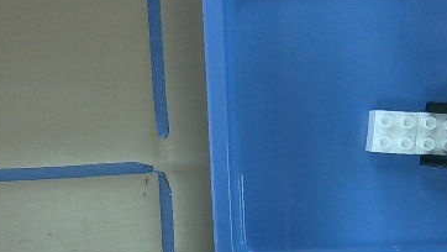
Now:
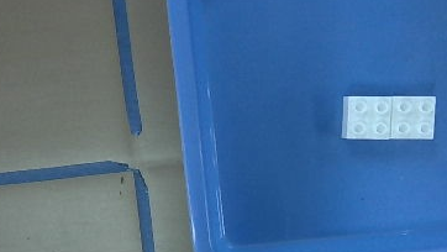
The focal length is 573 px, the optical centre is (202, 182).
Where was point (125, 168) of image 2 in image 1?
[150, 170]
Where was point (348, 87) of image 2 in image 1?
[375, 101]
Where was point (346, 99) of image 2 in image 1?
[372, 113]
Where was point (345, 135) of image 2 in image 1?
[369, 148]
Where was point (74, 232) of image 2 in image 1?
[96, 231]
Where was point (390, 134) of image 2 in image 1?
[415, 149]
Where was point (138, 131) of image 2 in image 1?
[165, 134]
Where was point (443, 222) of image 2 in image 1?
out of view
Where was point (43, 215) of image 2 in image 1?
[66, 212]
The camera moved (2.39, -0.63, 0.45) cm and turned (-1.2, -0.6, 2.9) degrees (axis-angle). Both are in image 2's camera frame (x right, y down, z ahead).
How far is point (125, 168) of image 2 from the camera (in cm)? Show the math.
Match in image 1: (150, 170)
Lens distortion: small
Corrected for the turn = (150, 170) rotated by (1.2, 0.6, -2.9) degrees = (155, 161)
Disparity in x = 155 - 125 = 30 px
Pixels from centre = 155 - 202 = -47 px
Depth = (focal length × move right - pixels from centre × move ahead) / disparity = (573 × 2.39 - (-47) × 0.45) / 30 = (1369.47 - (-21.15)) / 30 = 1390.62 / 30 = 46.4 cm
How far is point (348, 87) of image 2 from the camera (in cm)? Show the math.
Match in image 1: (375, 101)
Lens distortion: small
Corrected for the turn = (375, 101) rotated by (1.2, 0.6, -2.9) degrees = (377, 80)
Disparity in x = 377 - 348 = 29 px
Pixels from centre = 377 - 202 = 175 px
Depth = (focal length × move right - pixels from centre × move ahead) / disparity = (573 × 2.39 - 175 × 0.45) / 29 = (1369.47 - 78.75) / 29 = 1290.72 / 29 = 44.5 cm
